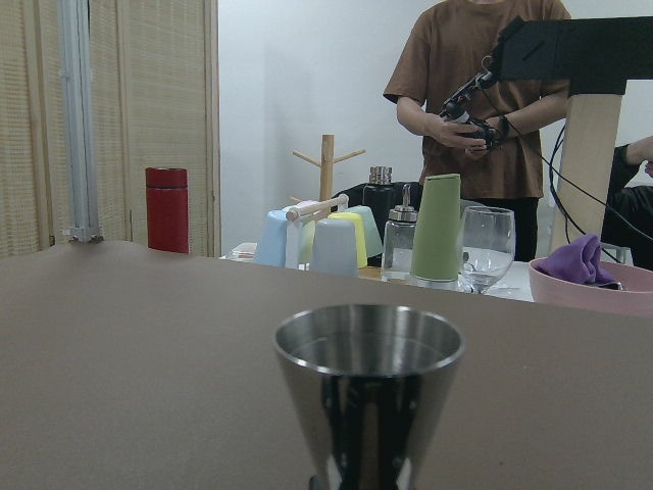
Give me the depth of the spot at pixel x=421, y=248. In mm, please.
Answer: 679
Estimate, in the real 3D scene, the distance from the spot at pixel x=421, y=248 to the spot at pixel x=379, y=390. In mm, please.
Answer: 576
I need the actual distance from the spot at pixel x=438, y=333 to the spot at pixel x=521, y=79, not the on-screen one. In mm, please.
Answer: 1067
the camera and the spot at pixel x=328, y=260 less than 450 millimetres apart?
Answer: no
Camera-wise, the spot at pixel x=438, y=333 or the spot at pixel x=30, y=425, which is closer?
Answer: spot at pixel x=438, y=333
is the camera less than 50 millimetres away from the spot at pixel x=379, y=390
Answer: no
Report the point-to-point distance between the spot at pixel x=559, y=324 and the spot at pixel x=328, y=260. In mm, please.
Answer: 315
